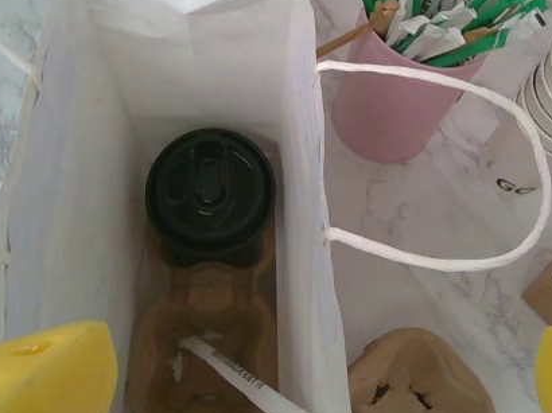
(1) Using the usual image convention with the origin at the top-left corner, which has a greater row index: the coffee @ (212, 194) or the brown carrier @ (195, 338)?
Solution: the brown carrier
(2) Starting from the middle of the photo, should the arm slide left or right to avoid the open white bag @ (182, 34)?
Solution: right
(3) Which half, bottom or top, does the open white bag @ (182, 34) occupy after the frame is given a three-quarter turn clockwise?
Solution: bottom
